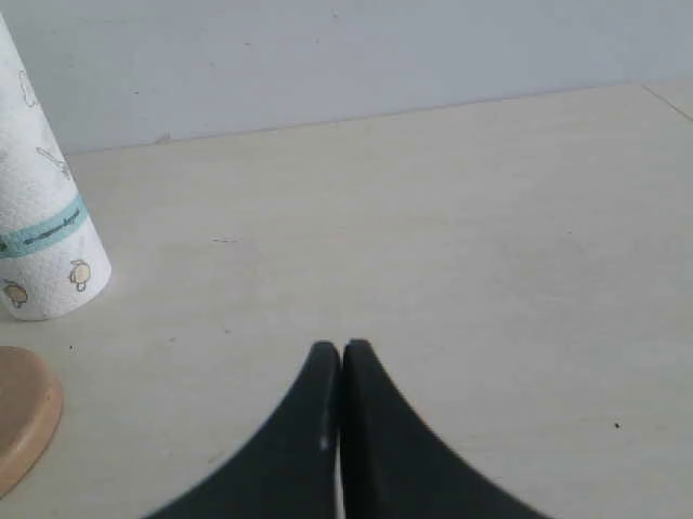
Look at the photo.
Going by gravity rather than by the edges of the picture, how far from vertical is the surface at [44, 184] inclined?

1 degree

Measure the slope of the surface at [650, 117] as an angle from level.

0 degrees

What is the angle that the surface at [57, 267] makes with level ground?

89 degrees

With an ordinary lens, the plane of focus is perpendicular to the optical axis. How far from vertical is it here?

37 degrees

